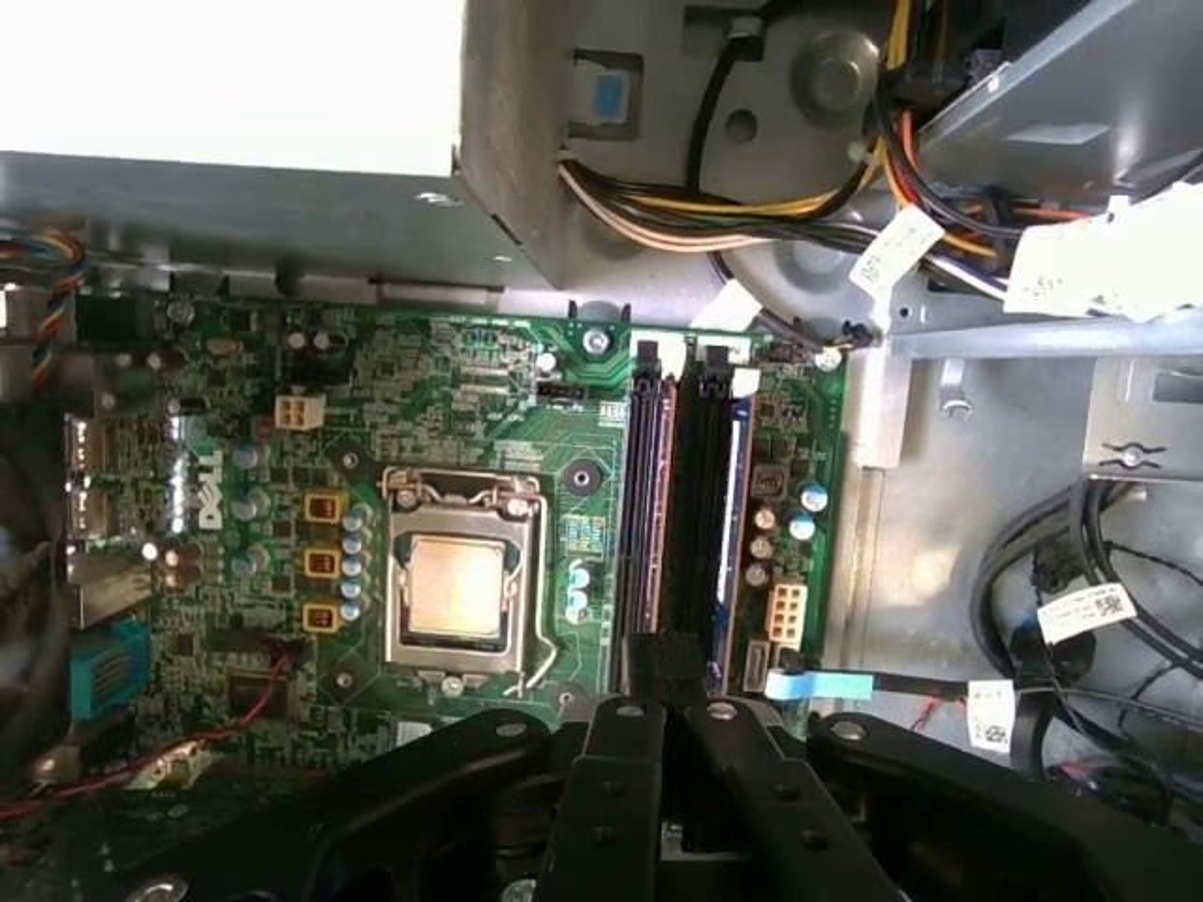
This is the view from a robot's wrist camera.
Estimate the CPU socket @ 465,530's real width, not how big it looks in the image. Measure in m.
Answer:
Just about 0.048 m.
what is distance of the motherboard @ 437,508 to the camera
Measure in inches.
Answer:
Somewhere near 9.3 in.
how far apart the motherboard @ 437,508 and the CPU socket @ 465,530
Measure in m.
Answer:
Roughly 0.011 m.
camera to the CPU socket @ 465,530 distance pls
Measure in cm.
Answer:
The depth is 23.5 cm.
